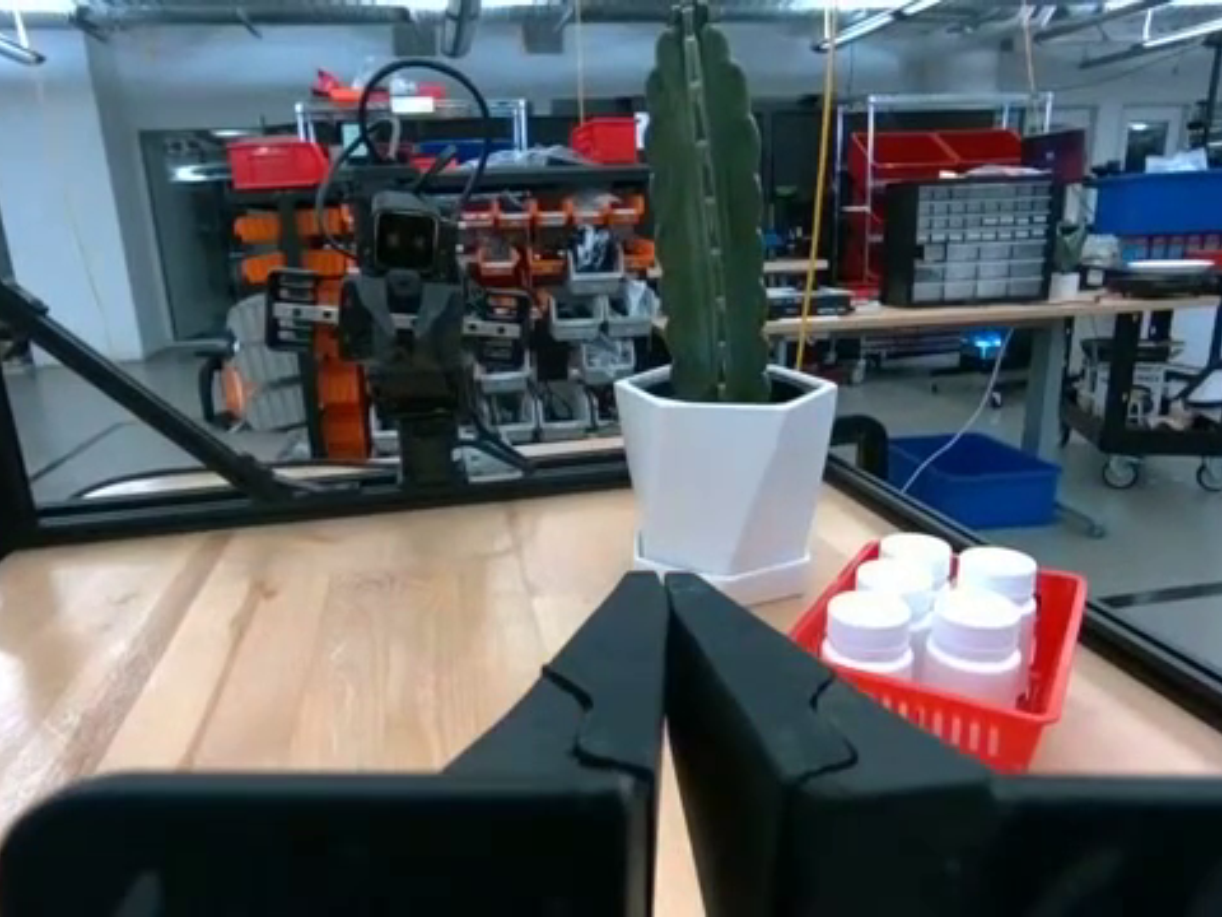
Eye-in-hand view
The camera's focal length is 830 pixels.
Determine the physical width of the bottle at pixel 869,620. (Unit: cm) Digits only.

3.4

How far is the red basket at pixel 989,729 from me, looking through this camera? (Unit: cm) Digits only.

32.7

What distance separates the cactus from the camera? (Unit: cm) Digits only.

47.8

